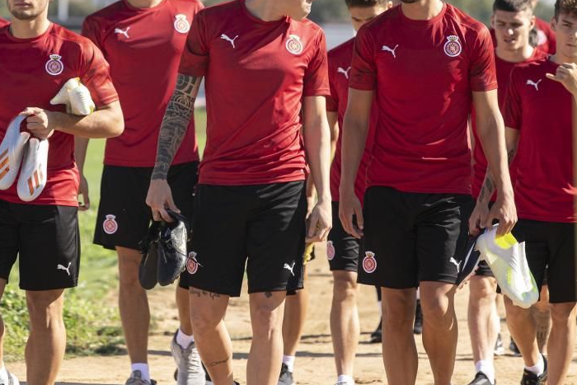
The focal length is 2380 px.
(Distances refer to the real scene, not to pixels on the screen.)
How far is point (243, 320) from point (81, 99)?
9.33 m

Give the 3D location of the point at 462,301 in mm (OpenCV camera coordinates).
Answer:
(1568, 983, 21575)

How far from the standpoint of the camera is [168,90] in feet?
47.0

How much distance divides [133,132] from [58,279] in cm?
282

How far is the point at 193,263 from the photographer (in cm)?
1154

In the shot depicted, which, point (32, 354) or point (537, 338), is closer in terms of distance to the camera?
point (32, 354)

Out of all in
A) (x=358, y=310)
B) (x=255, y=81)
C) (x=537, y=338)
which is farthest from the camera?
(x=358, y=310)

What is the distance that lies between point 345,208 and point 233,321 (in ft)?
28.1

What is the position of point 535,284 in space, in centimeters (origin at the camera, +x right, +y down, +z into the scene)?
(123, 46, 1191)

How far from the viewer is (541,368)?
13399 millimetres

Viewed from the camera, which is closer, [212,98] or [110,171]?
[212,98]

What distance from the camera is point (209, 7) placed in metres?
12.0

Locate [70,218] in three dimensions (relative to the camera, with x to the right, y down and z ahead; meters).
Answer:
(-1.08, 0.13, 11.74)

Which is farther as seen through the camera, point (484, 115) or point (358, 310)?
point (358, 310)

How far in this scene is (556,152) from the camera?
12664mm

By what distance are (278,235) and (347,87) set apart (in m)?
3.68

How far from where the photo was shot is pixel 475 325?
48.3 feet

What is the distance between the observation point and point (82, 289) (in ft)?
77.8

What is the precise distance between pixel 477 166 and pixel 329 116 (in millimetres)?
961

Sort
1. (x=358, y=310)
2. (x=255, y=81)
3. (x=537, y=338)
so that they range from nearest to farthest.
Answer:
(x=255, y=81)
(x=537, y=338)
(x=358, y=310)

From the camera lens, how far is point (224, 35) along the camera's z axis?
37.4 feet

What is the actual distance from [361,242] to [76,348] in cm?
631

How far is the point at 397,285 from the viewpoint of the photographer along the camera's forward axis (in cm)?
1178
